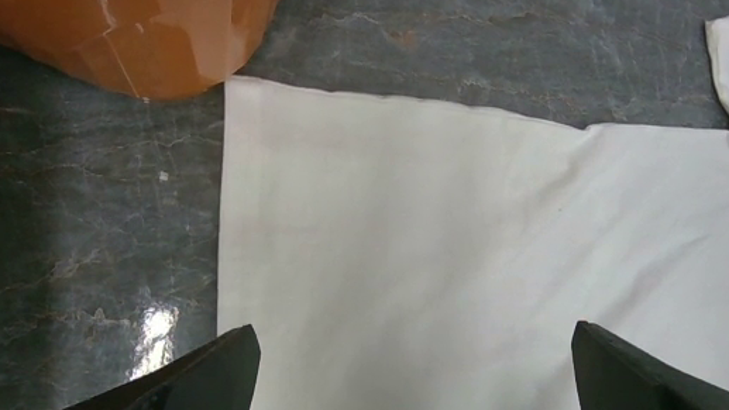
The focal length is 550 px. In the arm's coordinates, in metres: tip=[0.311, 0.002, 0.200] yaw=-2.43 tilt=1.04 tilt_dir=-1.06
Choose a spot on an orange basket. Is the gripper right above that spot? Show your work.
Orange basket: pixel (155, 20)
Spot straight below the gripper: (314, 337)
Error right in the picture: about -0.078 m
Error up in the picture: about 0.115 m
Picture right, in the arm's axes = (cos(yaw), sin(yaw)) = (cos(-2.43), sin(-2.43)) = (-0.757, -0.653)
Picture up, in the arm's axes = (-sin(yaw), cos(yaw)) = (0.653, -0.757)
Move = error right * picture right + error up * picture up = -0.078 * (-0.757, -0.653) + 0.115 * (0.653, -0.757) = (0.134, -0.036) m
Goal = tip + move = (0.311, 0.002) + (0.134, -0.036) = (0.445, -0.034) m
Length of the move = sqrt(0.134^2 + (-0.036)^2) = 0.139 m
Lined up (within 0.02 m)? 0.139 >= 0.02, so no
